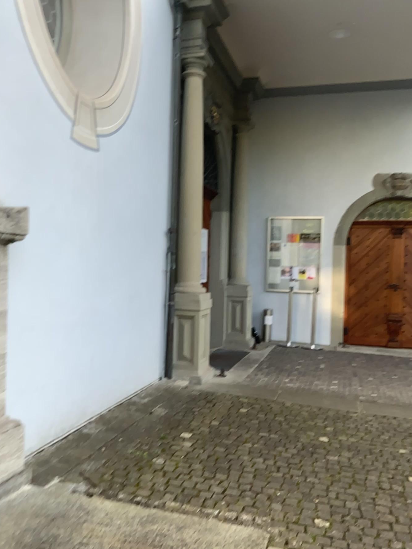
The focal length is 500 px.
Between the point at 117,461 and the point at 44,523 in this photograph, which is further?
the point at 117,461

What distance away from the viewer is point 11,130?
3.03 meters

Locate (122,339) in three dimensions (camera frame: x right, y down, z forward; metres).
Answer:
(-0.82, 0.63, 4.84)

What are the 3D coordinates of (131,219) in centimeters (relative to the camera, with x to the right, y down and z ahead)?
(-73, -54, 485)

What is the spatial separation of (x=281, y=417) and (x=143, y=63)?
3708 millimetres

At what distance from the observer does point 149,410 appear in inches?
181

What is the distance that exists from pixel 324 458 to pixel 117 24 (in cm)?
417

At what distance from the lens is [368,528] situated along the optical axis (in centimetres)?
270

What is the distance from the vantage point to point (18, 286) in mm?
3123

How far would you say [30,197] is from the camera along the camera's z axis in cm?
323

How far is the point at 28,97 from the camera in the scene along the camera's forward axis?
10.4 feet

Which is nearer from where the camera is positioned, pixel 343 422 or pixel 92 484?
pixel 92 484

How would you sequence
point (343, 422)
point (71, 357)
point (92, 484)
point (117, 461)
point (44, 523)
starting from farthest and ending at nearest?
point (343, 422) → point (71, 357) → point (117, 461) → point (92, 484) → point (44, 523)

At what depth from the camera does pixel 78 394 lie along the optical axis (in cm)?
397

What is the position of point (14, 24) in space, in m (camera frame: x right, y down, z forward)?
(-1.16, -1.51, 2.98)

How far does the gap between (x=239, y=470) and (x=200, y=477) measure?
31 centimetres

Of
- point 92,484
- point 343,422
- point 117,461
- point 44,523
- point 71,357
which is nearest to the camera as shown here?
point 44,523

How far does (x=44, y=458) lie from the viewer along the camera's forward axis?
3299mm

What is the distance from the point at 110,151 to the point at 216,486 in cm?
287

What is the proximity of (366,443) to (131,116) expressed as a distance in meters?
3.62

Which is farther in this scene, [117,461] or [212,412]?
[212,412]

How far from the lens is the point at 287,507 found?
2.88m

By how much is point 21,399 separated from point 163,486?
1.06 metres
